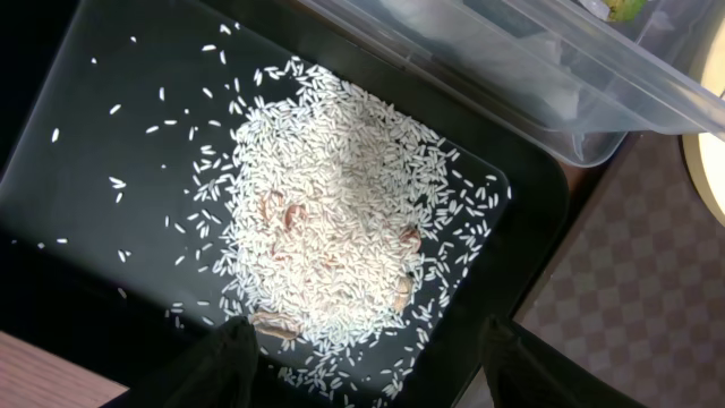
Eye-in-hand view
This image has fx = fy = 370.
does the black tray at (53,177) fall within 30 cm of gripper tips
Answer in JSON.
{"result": true}

